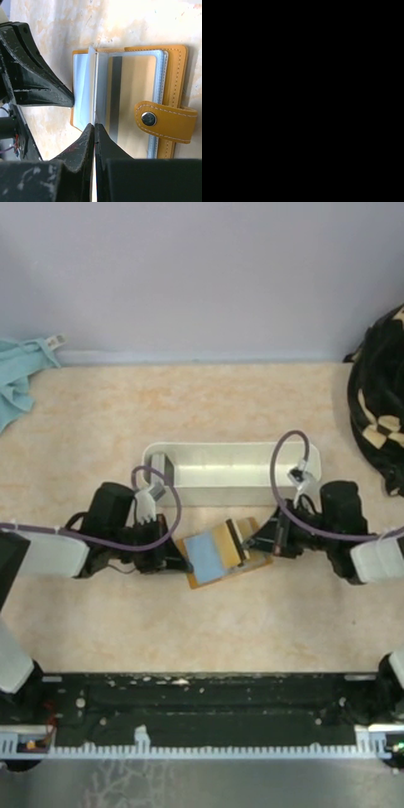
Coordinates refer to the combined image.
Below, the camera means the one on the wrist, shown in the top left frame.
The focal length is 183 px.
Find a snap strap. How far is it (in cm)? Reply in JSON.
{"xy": [163, 120], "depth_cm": 12.0}
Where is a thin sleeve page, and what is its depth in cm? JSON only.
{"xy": [92, 84], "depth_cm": 18.2}
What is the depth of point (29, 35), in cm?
23.4
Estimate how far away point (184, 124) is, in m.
0.12
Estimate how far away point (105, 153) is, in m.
0.09
